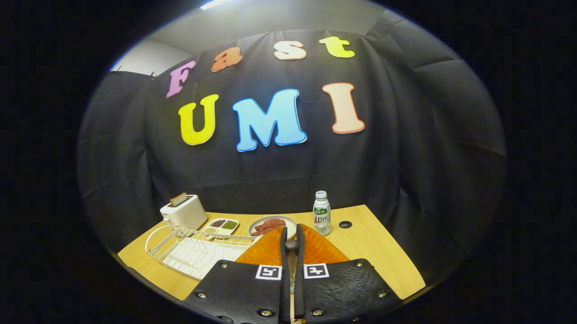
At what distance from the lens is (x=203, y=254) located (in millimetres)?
371

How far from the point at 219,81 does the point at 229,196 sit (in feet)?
2.50

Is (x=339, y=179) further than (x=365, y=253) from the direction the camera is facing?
Yes

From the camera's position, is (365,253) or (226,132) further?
(226,132)

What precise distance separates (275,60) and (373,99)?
22.58 inches

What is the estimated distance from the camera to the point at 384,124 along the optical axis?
62.1 centimetres

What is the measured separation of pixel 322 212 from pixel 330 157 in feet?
1.04

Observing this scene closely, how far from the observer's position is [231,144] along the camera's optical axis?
692 mm

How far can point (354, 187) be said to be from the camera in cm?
69.3

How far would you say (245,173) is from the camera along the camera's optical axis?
715 mm

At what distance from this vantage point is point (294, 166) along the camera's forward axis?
68.9cm

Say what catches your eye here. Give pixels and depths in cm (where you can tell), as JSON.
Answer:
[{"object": "wooden table", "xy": [378, 256], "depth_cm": 31.0}, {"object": "small tray", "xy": [221, 225], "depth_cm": 59.0}, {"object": "toaster", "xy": [184, 212], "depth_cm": 49.7}, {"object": "bottle", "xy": [322, 214], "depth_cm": 45.5}, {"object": "white dish rack", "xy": [189, 249], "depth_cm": 37.9}, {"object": "orange plate", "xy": [322, 249]}]

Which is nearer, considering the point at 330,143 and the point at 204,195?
the point at 330,143

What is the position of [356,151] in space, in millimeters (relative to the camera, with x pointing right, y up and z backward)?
(304, 88, -657)

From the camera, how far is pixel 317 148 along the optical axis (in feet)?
2.18

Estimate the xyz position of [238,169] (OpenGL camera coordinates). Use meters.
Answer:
(-0.276, -0.011, -0.715)

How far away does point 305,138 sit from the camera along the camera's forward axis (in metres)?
0.66

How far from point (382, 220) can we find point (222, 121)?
1140 millimetres
